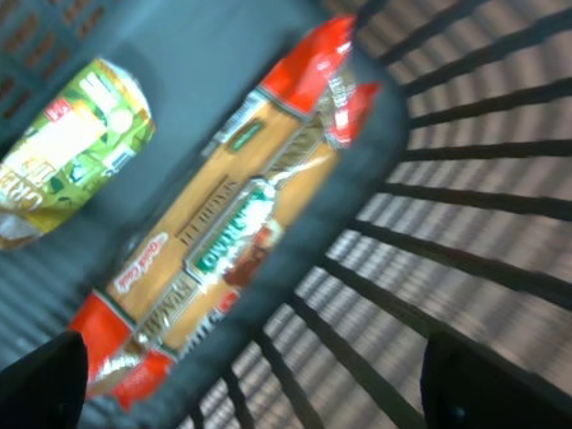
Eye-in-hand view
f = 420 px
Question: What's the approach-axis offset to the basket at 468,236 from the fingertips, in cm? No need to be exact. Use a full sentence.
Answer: The along-axis distance from the fingertips to the basket at 468,236 works out to 11 centimeters.

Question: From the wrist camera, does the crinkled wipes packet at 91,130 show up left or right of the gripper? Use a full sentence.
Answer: With the gripper as reference, the crinkled wipes packet at 91,130 sits to the left.

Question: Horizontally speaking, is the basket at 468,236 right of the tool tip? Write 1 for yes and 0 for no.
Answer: 1

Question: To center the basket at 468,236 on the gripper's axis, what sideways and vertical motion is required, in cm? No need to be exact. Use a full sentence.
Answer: Aligning the claw with the basket at 468,236 in the gripper's frame takes 11 centimeters right and 3 centimeters down.

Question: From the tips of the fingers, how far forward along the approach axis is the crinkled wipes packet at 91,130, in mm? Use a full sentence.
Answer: Measured along the approach axis, the fingertips are short of the crinkled wipes packet at 91,130 by 184 millimeters.

